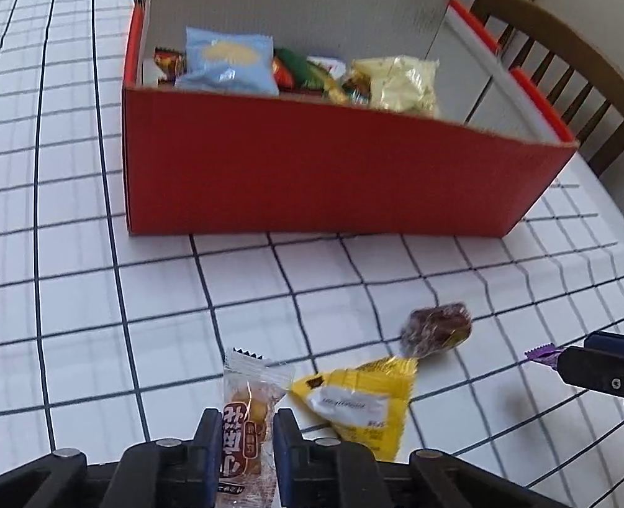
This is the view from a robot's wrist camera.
**Compute the depth difference, the spot at pixel (543, 258) minus the orange candy at (249, 434).**
approx. 0.226 m

**Compute the depth difference, the spot at pixel (378, 249) minus the spot at pixel (144, 188).**
approx. 0.080 m

**Compute the depth difference, the spot at pixel (568, 351) minus the spot at pixel (330, 449).**
approx. 0.108 m

**Compute the depth difference, the spot at pixel (601, 165) minus the spot at pixel (61, 387).**
approx. 0.707 m

